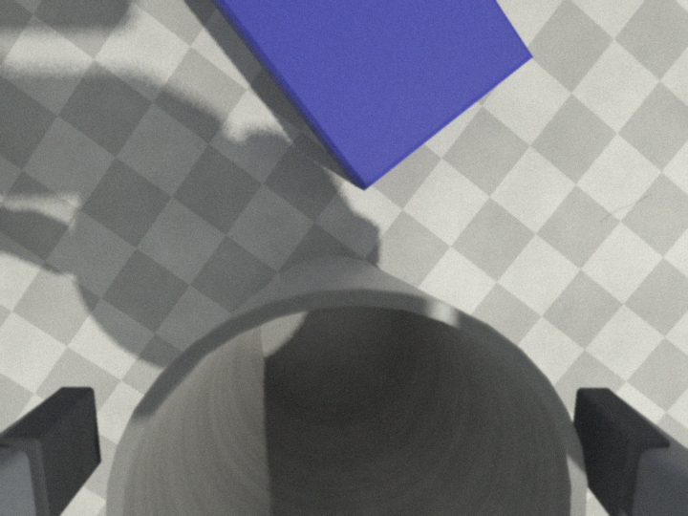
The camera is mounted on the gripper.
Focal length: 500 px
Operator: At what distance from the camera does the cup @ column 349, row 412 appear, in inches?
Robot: 7.5 inches
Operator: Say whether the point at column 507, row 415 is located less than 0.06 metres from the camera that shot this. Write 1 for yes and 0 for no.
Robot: 0
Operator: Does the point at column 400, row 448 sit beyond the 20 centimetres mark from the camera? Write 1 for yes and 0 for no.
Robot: 0
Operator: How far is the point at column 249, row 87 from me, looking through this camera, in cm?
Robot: 17.7 centimetres
